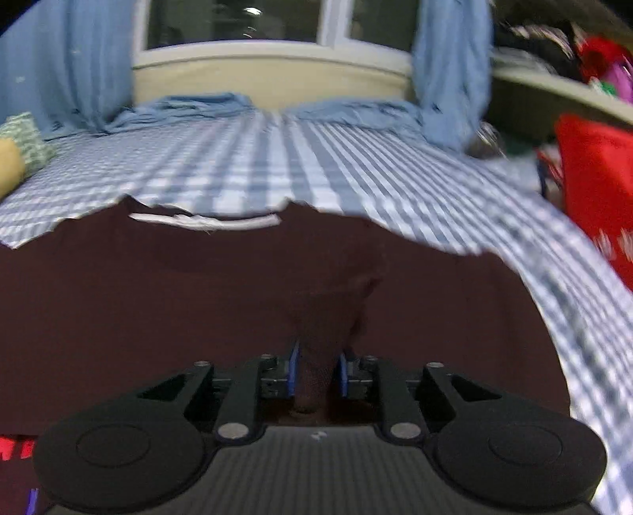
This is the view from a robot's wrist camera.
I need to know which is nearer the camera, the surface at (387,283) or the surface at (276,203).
The surface at (387,283).

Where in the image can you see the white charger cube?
White charger cube not found.

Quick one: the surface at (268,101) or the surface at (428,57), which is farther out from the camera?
The surface at (268,101).

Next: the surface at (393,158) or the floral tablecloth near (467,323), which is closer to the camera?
Can't see any floral tablecloth.

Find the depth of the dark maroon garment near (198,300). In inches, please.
7.6 inches.

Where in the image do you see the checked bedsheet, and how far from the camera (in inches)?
(277,166), 18.9 inches

